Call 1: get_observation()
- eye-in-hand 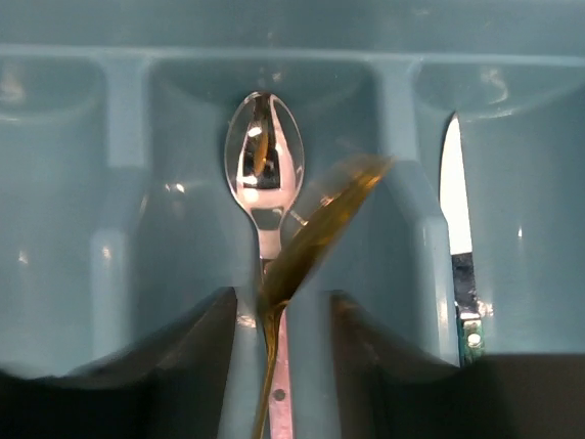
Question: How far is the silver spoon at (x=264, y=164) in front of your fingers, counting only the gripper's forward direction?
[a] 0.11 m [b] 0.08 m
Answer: b

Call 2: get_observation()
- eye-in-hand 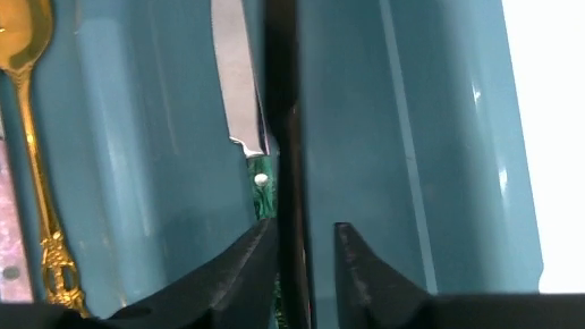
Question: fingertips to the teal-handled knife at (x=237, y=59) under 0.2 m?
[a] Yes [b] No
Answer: a

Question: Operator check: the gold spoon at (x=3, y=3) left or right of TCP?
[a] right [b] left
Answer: b

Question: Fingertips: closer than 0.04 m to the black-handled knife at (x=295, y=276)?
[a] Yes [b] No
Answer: b

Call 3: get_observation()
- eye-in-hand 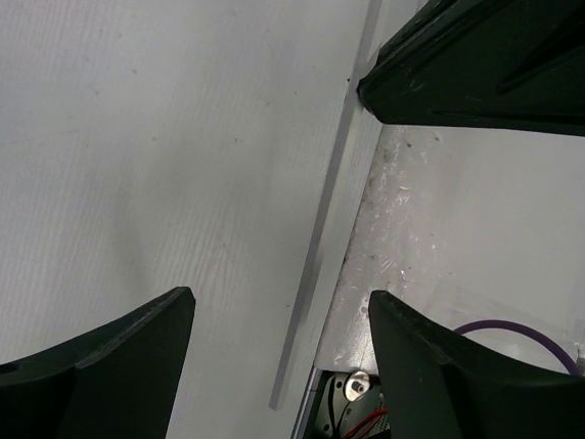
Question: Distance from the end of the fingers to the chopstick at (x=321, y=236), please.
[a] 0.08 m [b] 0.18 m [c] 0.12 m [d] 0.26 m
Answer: b

